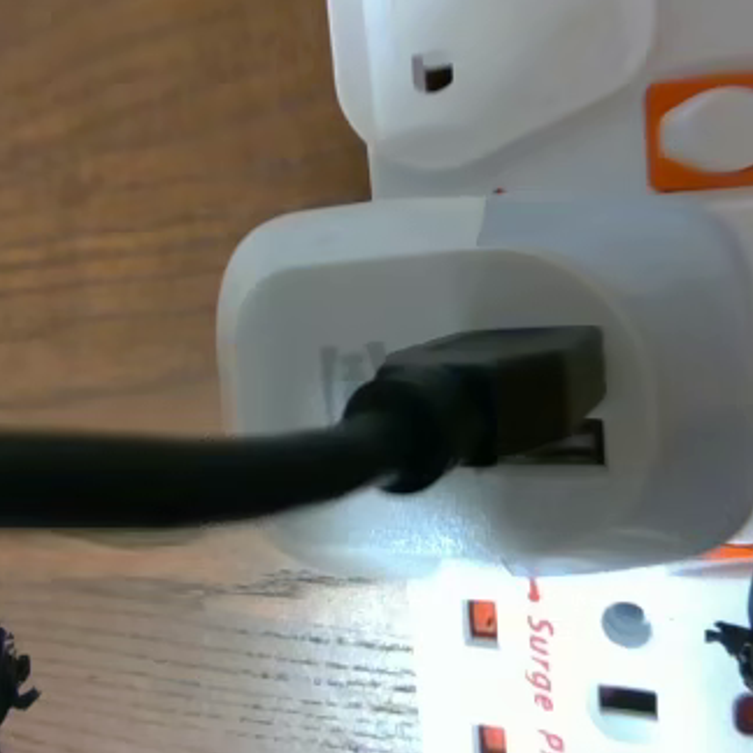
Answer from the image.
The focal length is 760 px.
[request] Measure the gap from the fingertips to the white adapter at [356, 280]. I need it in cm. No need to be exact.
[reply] 4
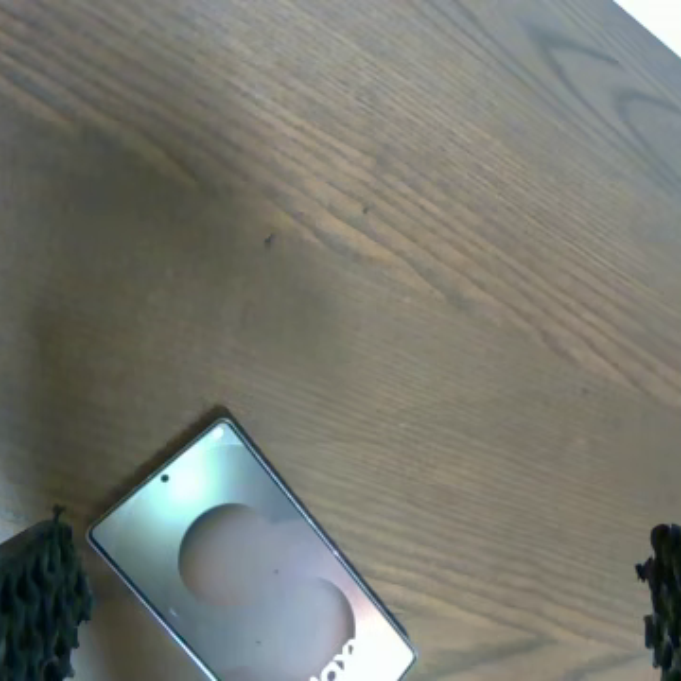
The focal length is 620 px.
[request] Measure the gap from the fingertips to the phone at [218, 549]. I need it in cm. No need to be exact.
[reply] 22
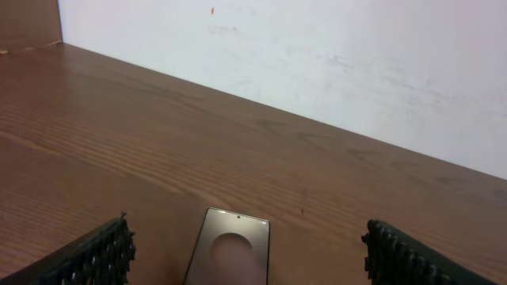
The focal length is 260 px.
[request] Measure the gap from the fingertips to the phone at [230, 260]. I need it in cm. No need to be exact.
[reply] 19
